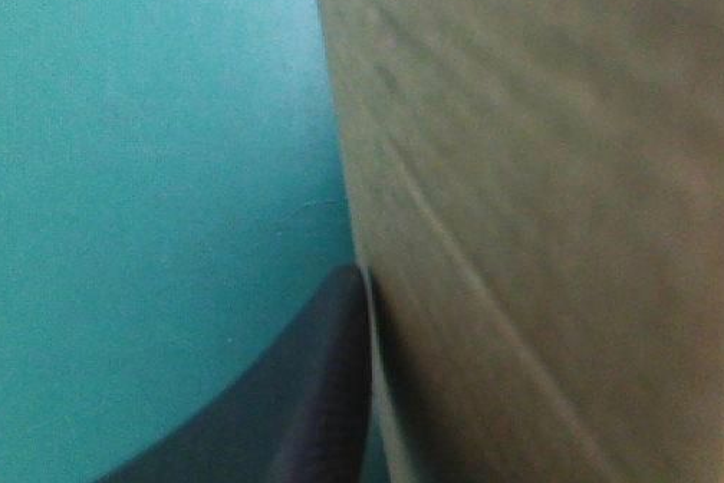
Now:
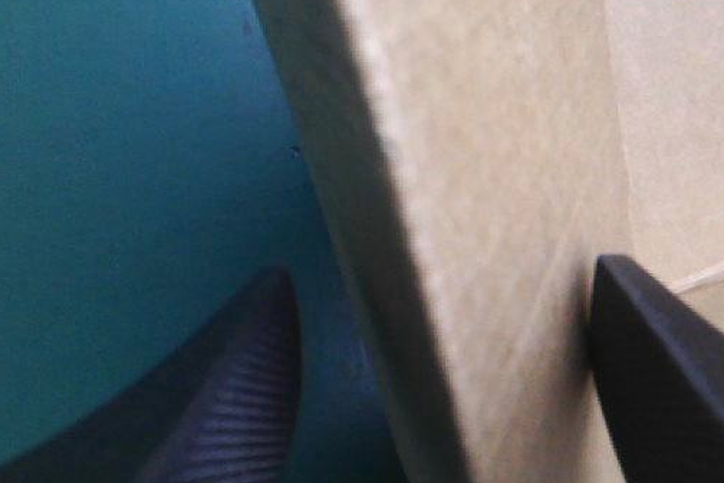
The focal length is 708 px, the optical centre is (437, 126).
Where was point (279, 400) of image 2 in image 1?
on the gripper
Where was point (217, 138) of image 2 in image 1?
[286, 129]
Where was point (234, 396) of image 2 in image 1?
on the gripper
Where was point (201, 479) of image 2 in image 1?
on the gripper
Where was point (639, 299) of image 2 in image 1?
on the gripper
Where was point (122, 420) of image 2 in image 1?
on the gripper
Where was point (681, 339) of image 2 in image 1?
on the gripper
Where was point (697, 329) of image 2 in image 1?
on the gripper
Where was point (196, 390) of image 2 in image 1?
on the gripper
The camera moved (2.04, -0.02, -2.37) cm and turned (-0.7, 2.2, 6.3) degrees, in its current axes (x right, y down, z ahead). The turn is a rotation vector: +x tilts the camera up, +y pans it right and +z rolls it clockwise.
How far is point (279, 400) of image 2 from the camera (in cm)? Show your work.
Same point in image 1: it moves with the camera, so can't triangulate
Depth by eye ≈ 10.4 cm
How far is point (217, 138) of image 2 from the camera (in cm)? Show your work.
Same point in image 1: (286, 129)
Lens distortion: small
With the camera's turn undone = (286, 129) rotated by (0.7, -2.2, -6.3) degrees = (258, 139)
Shift in x = 258 - 217 = 41 px
Pixels from centre = 258 - 437 = -179 px
Depth = (focal length × move right - pixels from centre × move ahead) / shift = (708 × 2.04 - (-179) × (-2.37)) / 41 = (1444.32 - 424.23) / 41 = 1020.09 / 41 = 24.9 cm
